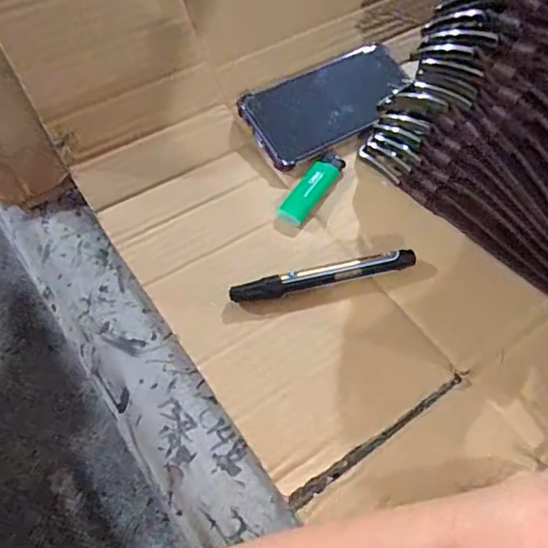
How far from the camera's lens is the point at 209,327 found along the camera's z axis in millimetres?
351

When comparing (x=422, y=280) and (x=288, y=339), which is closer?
(x=288, y=339)

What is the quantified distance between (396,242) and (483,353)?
0.109 metres

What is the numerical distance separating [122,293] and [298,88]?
24.0 centimetres

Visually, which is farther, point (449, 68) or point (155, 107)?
point (155, 107)

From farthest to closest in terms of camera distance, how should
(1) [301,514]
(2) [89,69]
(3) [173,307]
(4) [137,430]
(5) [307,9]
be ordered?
1. (5) [307,9]
2. (2) [89,69]
3. (3) [173,307]
4. (4) [137,430]
5. (1) [301,514]

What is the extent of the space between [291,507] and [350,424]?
0.202 feet

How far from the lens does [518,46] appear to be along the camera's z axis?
1.017ft

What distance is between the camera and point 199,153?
0.435 m

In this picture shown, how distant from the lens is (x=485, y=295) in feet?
1.249

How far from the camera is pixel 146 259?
0.385 meters

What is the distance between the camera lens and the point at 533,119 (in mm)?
327

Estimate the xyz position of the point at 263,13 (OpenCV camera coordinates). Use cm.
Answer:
(-1.0, -23.6, 45.8)

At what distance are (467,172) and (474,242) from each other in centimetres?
6.0

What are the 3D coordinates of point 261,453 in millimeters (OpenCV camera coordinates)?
(-8, 110, 303)

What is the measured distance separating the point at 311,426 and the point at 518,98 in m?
0.251

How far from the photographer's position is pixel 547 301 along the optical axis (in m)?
0.375

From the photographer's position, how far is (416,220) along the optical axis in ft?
1.365

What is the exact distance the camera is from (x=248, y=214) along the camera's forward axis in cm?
41.2

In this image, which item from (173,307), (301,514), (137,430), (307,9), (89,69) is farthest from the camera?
(307,9)

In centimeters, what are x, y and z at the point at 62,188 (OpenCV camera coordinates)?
(-17.4, -7.0, 41.7)

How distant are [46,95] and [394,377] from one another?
0.330 metres

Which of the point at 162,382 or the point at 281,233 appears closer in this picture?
the point at 162,382
